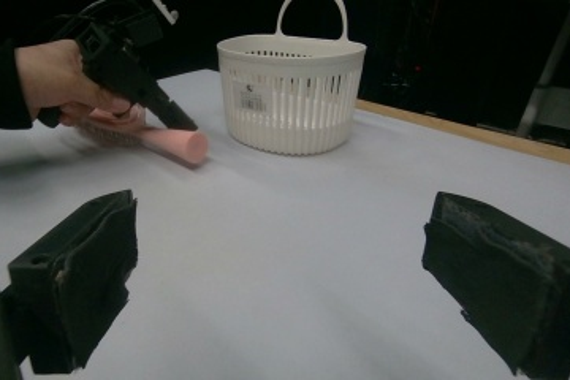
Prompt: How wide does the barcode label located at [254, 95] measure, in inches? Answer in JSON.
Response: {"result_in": 1.0}

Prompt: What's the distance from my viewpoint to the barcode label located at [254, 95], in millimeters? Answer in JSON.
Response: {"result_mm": 341}

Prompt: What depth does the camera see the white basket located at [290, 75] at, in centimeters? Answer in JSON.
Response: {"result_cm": 31.4}

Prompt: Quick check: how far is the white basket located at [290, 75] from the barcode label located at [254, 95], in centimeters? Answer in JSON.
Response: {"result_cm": 4.4}

